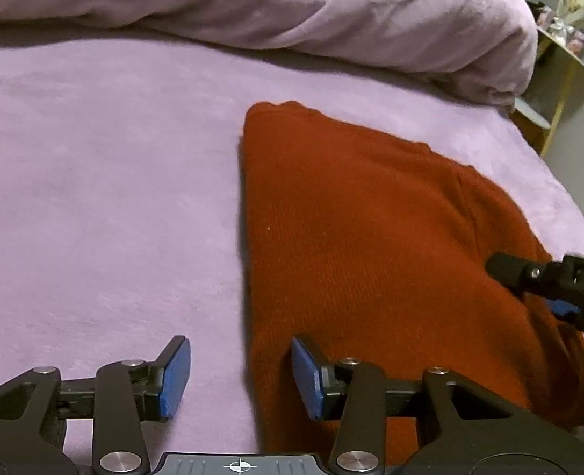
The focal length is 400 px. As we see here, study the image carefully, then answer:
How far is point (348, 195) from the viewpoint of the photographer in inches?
8.48

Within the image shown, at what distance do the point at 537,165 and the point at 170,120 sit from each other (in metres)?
0.531

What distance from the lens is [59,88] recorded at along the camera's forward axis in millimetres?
288

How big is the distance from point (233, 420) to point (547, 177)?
1.860 ft

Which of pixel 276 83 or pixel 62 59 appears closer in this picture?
pixel 62 59

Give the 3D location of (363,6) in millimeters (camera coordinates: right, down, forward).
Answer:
(93, -275, 421)

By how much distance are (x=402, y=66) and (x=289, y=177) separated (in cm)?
38.8

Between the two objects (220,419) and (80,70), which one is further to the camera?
(80,70)

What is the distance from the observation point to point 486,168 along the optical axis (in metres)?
0.430

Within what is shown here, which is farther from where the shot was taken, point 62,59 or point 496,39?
point 496,39

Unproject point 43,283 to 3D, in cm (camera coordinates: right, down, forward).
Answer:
(-12.2, 2.2, 17.1)

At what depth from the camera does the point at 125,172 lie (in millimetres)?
244

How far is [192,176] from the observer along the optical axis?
10.23 inches

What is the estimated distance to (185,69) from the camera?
36.5cm

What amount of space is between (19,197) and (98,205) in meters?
0.052

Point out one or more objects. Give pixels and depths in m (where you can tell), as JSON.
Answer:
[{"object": "purple bed sheet", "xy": [22, 194], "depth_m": 0.204}, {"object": "side table", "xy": [560, 54]}, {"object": "rust-red knit garment", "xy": [355, 237]}]

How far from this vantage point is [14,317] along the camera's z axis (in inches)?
6.03

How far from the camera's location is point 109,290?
18.2 centimetres
